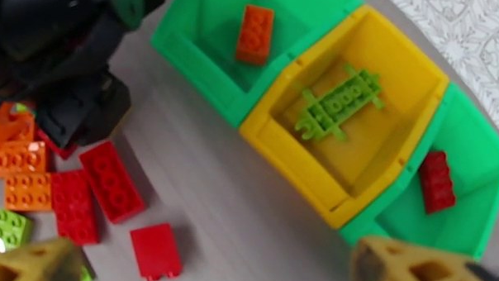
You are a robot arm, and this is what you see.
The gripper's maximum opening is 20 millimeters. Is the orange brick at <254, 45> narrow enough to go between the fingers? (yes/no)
no
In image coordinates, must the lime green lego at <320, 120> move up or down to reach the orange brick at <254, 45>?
up
